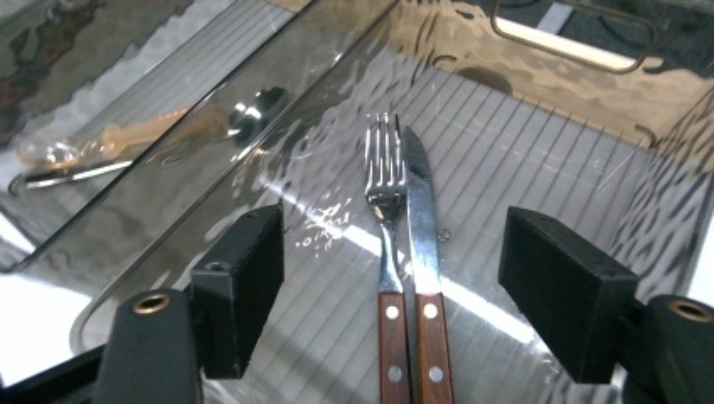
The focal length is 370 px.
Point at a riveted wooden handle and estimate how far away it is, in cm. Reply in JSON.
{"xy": [394, 382], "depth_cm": 16.0}
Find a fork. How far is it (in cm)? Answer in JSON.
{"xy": [384, 189], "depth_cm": 21.5}
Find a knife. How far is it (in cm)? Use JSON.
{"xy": [431, 340], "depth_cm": 16.6}
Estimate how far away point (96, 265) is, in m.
0.16
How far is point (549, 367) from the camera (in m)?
0.17
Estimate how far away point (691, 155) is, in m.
0.16
